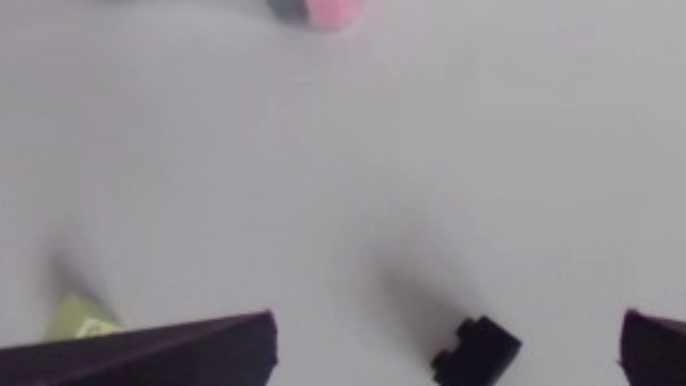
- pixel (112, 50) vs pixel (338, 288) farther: pixel (112, 50)
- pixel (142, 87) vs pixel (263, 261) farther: pixel (142, 87)
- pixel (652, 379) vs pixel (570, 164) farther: pixel (570, 164)
